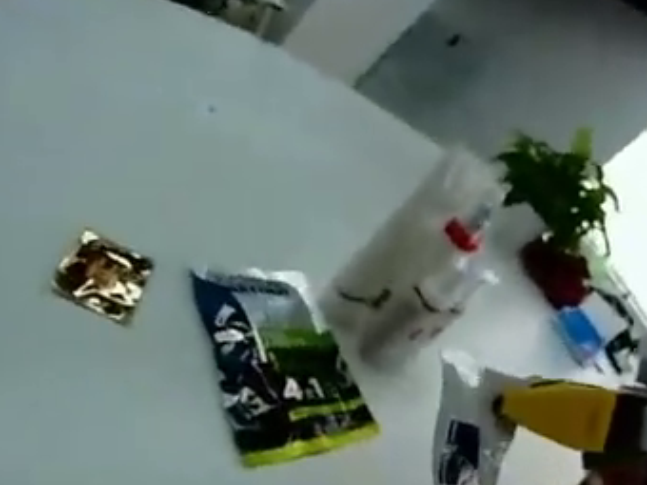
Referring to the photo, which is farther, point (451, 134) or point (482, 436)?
point (451, 134)

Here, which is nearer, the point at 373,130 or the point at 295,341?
the point at 295,341

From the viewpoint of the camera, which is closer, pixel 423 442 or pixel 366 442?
pixel 366 442

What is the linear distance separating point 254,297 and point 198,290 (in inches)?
1.84

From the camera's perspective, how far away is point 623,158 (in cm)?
194.2

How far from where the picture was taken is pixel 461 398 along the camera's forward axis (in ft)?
0.420

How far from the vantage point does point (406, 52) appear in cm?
320.7

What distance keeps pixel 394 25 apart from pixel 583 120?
147.0cm

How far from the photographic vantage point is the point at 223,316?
281 mm

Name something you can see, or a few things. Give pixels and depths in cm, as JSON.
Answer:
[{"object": "blue-and-green pouch", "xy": [278, 368], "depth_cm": 27.3}, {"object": "gold foil sachet", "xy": [99, 274], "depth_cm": 24.4}, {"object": "potted plant", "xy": [562, 202], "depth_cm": 86.8}]

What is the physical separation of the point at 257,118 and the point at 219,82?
4.29 inches

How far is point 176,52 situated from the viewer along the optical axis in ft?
1.981

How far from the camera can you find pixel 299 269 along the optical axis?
0.381m

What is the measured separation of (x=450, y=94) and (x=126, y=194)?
2.997 meters

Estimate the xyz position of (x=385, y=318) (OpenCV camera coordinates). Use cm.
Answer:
(5.1, 6.3, 32.8)

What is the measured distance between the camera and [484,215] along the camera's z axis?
0.315 metres

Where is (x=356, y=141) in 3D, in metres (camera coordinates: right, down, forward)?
(0.059, -0.206, 0.804)

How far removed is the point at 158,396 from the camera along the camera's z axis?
0.689 feet
